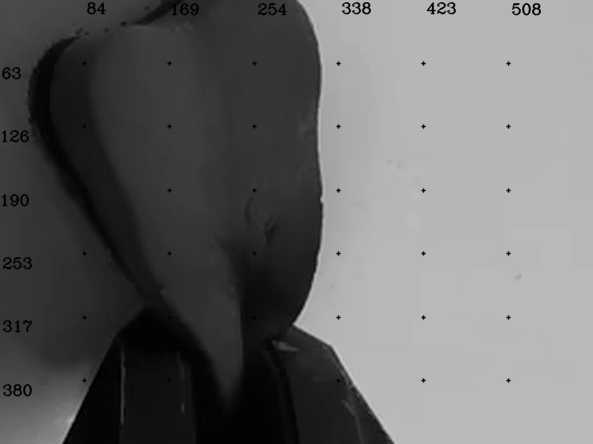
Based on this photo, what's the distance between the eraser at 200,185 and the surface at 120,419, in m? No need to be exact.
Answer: 0.03 meters
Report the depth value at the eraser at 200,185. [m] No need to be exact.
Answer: 0.11 meters
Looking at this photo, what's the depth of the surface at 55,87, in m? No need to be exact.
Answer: 0.10 meters
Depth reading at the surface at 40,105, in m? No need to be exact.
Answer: 0.11 meters
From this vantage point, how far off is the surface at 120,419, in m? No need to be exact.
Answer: 0.09 meters
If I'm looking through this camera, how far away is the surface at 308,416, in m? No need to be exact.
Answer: 0.10 meters
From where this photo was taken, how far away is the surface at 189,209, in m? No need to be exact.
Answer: 0.10 meters
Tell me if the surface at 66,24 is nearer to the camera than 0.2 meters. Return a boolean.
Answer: true
